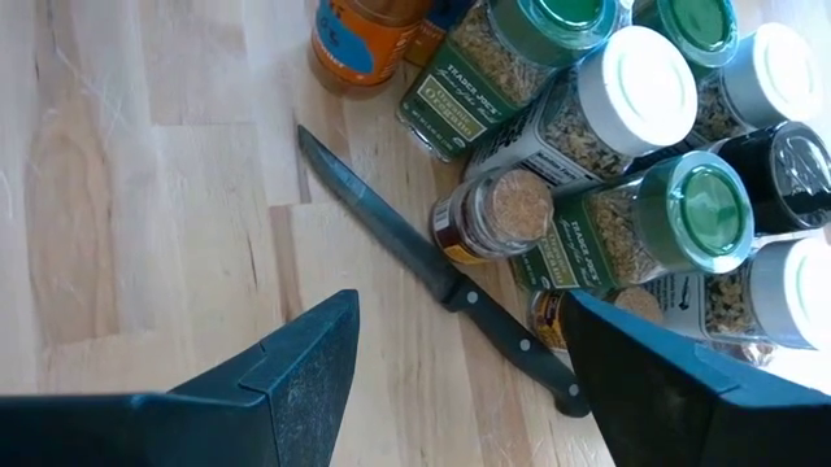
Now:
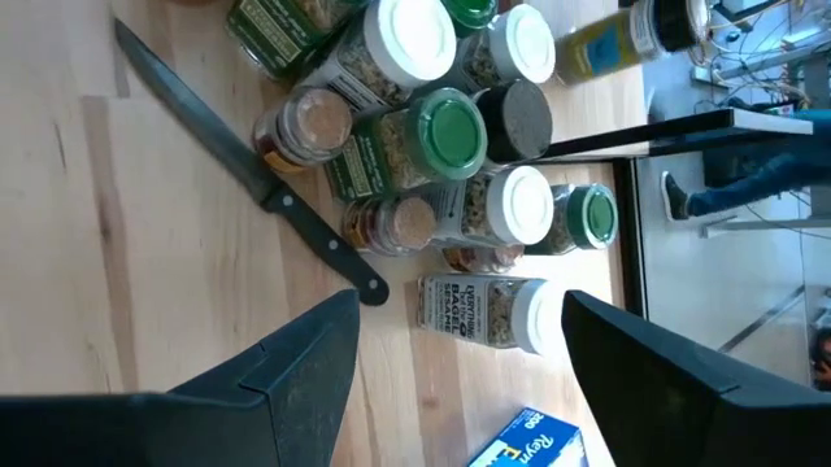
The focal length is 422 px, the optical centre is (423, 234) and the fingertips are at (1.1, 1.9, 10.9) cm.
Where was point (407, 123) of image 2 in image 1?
[646, 205]
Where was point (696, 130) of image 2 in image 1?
out of view
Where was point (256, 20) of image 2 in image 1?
[434, 102]
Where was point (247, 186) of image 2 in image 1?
[427, 284]
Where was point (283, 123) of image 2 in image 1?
[474, 214]
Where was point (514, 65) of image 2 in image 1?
[769, 103]
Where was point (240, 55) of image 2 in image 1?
[412, 140]
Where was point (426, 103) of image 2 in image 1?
[673, 176]
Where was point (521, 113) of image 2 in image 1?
[796, 170]
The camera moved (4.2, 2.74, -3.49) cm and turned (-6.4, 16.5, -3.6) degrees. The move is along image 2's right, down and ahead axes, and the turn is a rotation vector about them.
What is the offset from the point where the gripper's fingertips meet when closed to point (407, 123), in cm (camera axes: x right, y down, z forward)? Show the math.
Match in image 1: (646, 205)
Lens distortion: small
Corrected for the turn = (646, 205) rotated by (6.4, -16.5, 3.6) degrees = (512, 171)
Parallax in x = 512 - 407 = 105 px
Pixels from centre = 512 - 423 = 89 px
Depth = (focal length * move right - pixels from centre * move ahead) / parallax = (422 * 4.2 - 89 * (-3.49)) / 105 = (1772.4 - (-310.61)) / 105 = 2083.01 / 105 = 19.8 cm
Right of the camera = (x - centre x) * depth / focal length = (407 - 423) * 19.8 / 422 = -0.8 cm
Down from the camera = (y - centre y) * depth / focal length = (123 - 234) * 19.8 / 422 = -5.2 cm
From the fingertips = (right, down, depth) - fingertips = (-0.8, -5.2, 19.8) - (1.1, 1.9, 10.9) = (-1.9, -7.1, 8.9) cm
Between the fingers? no
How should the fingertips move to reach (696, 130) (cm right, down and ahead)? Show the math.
Match in image 1: out of view, so can't triangulate
Depth by eye: about 25.0 cm
Right of the camera: about 16.4 cm
Down from the camera: about -6.2 cm
From the fingertips = (right, down, depth) - fingertips = (16.4, -6.2, 25.0) - (1.1, 1.9, 10.9) = (15.3, -8.1, 14.1) cm
Between the fingers? no
